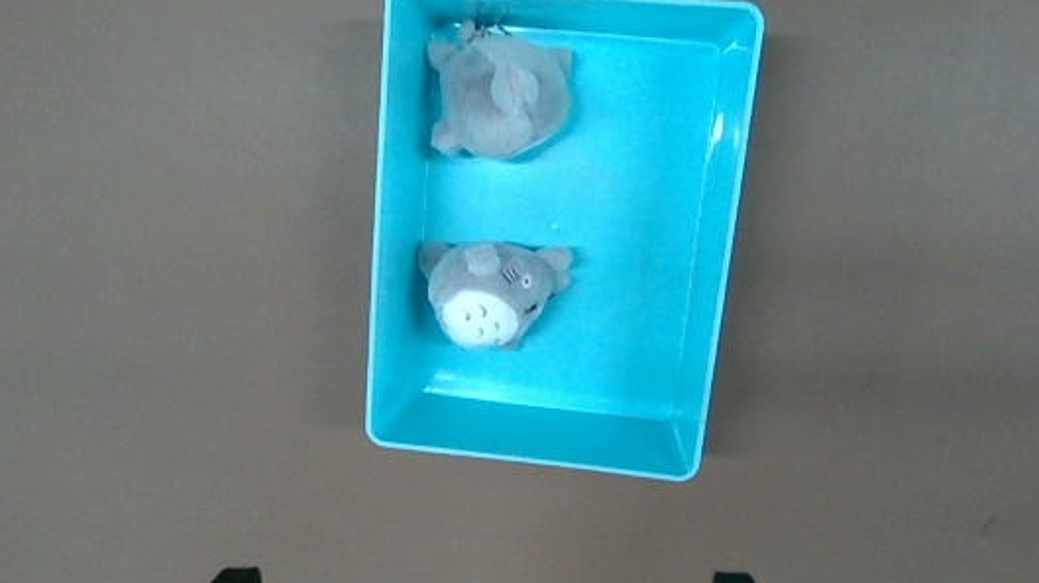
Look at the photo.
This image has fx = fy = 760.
**Find the true width of the plush toy @ x=492, y=289. I need it in inches.**
4

**need distance the blue container @ x=603, y=389 to the plush toy @ x=492, y=289
I need it in inches.**
6

